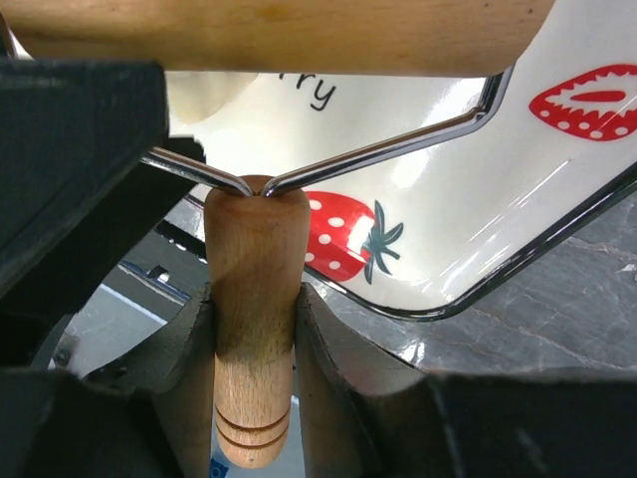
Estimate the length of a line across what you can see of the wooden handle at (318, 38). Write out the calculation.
Real span ~ 9.3 cm
Edges: (18, 38), (531, 38)
Span in the image = 531 - 18 = 513 px
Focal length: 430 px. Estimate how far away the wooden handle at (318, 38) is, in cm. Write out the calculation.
Depth = focal length * real span / span in the image = 430 * 9.3 / 513 = 7.8 cm
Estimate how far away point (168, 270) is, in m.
0.370
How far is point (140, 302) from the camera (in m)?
0.421
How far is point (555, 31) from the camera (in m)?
0.158
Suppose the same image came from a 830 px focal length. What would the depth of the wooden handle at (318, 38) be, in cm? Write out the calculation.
Depth = focal length * real span / span in the image = 830 * 9.3 / 513 = 15.0 cm
